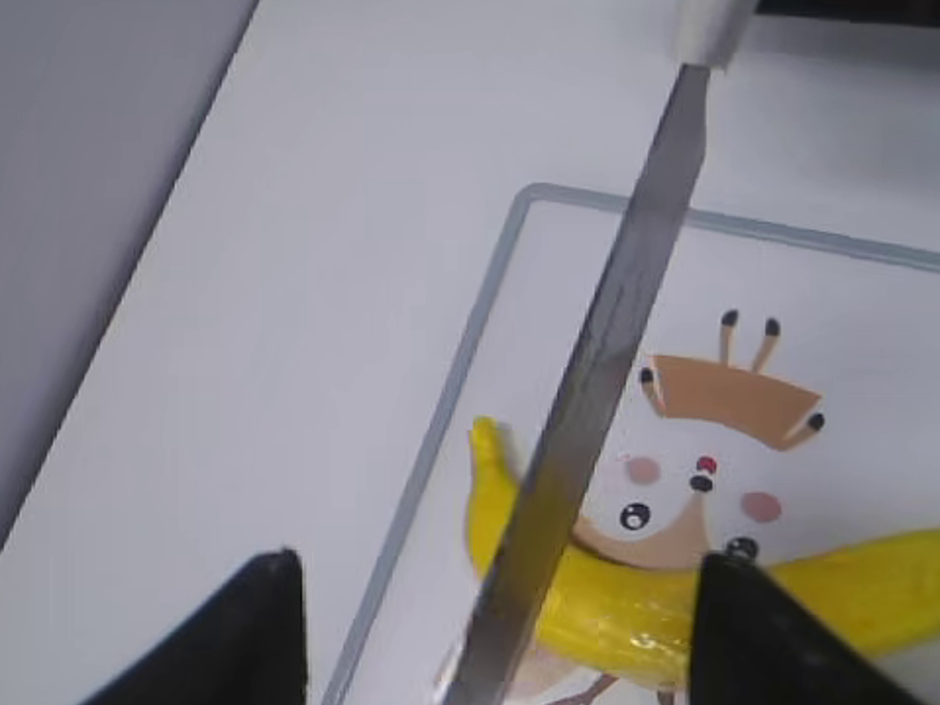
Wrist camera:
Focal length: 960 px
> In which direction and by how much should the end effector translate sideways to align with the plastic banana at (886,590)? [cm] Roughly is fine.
12 to the right
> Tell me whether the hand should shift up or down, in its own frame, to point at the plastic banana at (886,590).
down
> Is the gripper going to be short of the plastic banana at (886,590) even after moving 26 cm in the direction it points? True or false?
false
